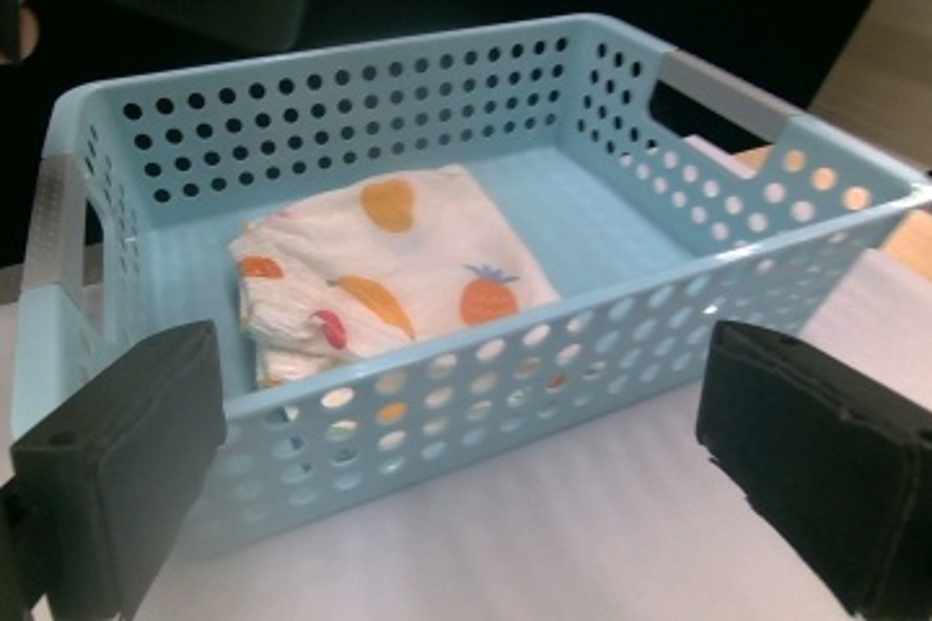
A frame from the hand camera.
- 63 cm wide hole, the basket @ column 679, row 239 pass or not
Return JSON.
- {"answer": true}
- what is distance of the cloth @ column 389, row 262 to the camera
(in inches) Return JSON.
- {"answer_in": 10.5}
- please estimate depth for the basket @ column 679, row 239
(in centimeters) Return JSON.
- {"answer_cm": 29.7}
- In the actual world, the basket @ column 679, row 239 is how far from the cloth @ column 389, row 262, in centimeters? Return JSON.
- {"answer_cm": 15.6}
